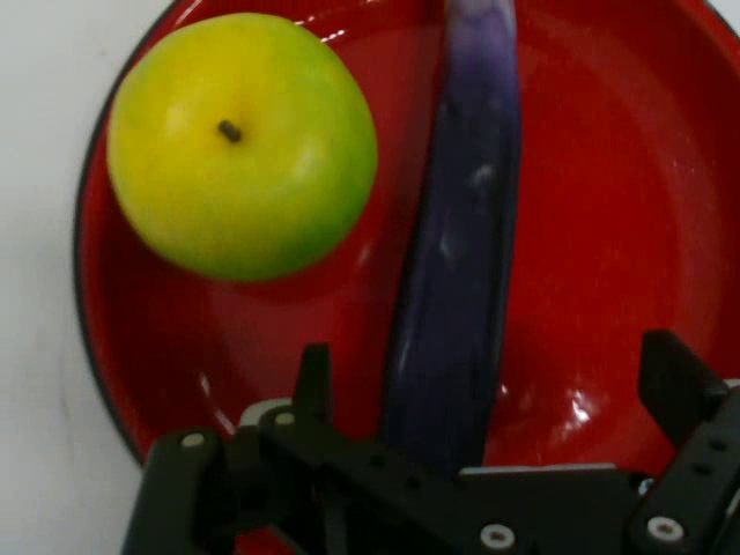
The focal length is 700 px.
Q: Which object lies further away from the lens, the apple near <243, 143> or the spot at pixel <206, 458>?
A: apple near <243, 143>
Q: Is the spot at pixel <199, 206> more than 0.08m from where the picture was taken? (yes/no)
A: yes
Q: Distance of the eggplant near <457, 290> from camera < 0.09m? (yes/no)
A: no
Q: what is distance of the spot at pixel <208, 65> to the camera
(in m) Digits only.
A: 0.200
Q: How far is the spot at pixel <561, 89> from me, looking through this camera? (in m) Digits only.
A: 0.248
